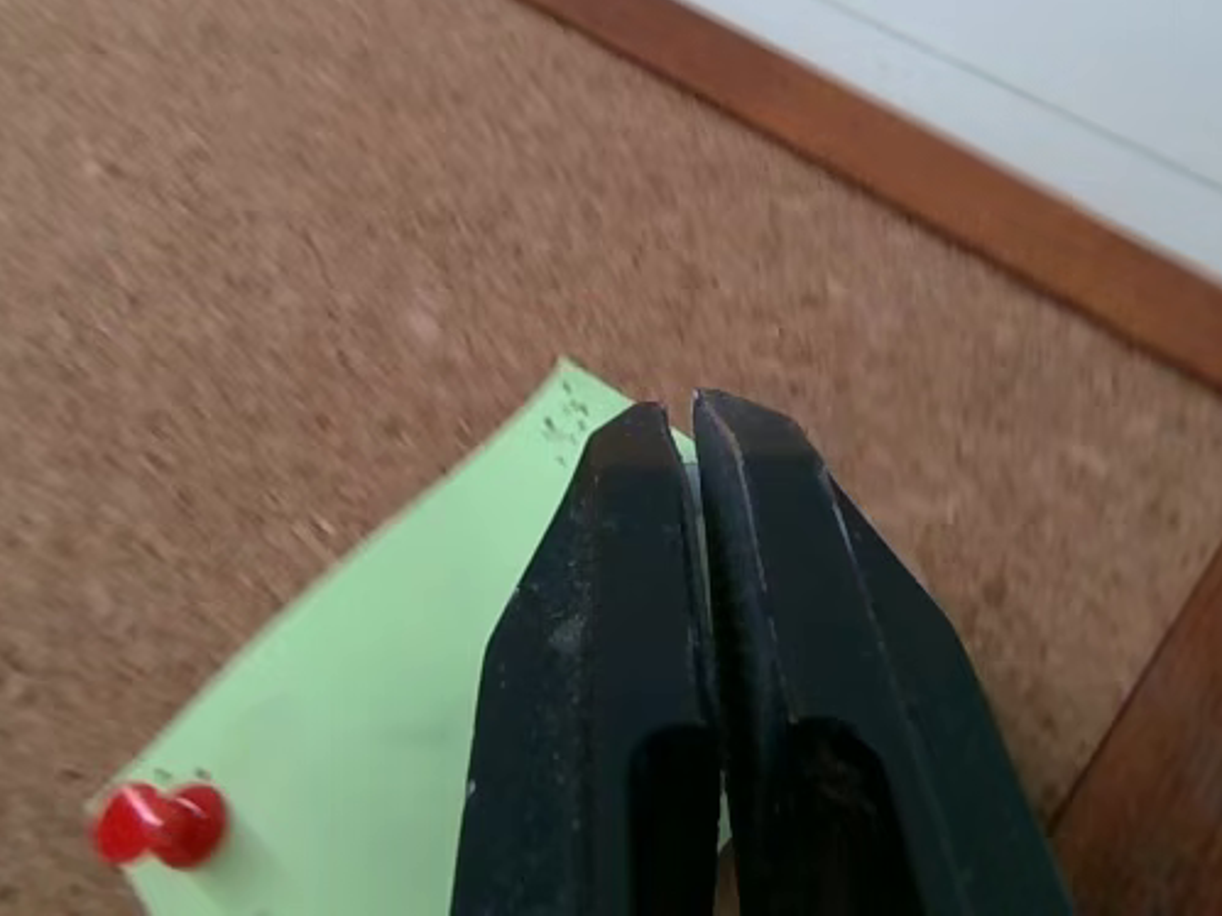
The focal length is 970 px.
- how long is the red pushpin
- Roughly 1.3 centimeters.
